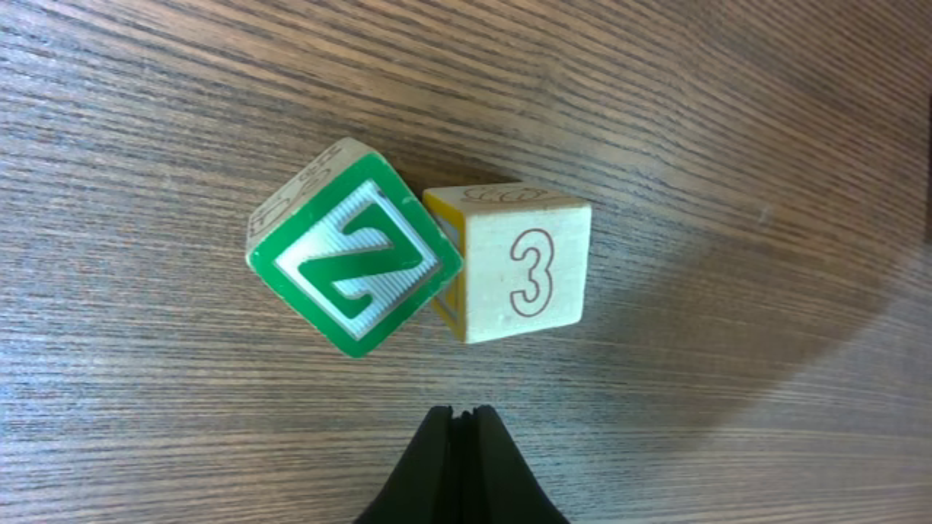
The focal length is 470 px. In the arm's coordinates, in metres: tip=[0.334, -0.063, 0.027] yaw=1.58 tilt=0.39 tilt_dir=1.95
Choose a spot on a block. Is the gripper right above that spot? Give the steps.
Block: pixel (351, 252)
Where the gripper would land: (411, 341)
Error right in the image ≈ -0.019 m
Error up in the image ≈ 0.037 m
Image right, in the arm's axes = (cos(yaw), sin(yaw)) = (cos(1.58), sin(1.58)) = (-0.009, 1.000)
Image up, in the arm's axes = (-sin(yaw), cos(yaw)) = (-1.000, -0.009)
Move = error right · image right + error up · image up = -0.019 · (-0.009, 1.000) + 0.037 · (-1.000, -0.009) = (-0.037, -0.019) m
Target = tip + move = (0.334, -0.063) + (-0.037, -0.019) = (0.297, -0.082) m
Length of the move = √((-0.037)² + (-0.019)²) = 0.042 m
Lined up (within 0.02 m)? 0.042 ≥ 0.02, so no
